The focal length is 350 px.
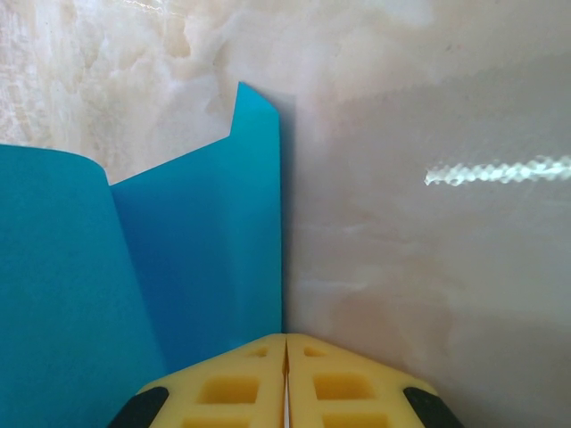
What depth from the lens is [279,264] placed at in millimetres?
91

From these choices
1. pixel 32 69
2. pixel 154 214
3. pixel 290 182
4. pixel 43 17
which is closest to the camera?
pixel 290 182

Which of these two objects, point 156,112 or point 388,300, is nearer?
point 388,300

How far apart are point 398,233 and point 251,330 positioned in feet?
0.167

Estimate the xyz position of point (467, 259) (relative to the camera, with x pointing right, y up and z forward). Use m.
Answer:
(0.031, -0.007, 0.060)

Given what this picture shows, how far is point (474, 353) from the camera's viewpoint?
0.206ft

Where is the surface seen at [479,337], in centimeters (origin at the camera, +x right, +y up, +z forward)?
(3.4, -2.1, 6.1)

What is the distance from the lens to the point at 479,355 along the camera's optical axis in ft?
0.203

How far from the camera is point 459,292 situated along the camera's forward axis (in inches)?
2.46

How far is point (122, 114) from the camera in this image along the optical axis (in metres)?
0.142

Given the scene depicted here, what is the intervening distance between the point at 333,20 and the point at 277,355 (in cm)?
7.1

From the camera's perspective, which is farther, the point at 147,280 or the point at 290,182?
the point at 147,280

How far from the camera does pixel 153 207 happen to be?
107 millimetres

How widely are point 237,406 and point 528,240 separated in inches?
2.11

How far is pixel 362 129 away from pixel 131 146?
0.351ft

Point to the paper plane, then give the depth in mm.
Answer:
(205, 250), 100 mm

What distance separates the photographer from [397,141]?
0.065 m

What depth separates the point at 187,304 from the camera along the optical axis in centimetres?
10.8
